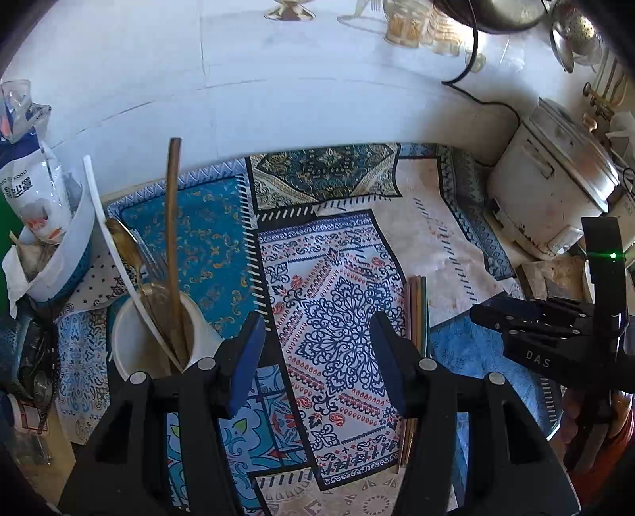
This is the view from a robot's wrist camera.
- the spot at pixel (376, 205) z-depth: 0.360 m
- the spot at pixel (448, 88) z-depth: 0.274 m
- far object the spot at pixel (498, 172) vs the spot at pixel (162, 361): the spot at pixel (498, 172)
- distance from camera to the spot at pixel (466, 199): 0.389 m
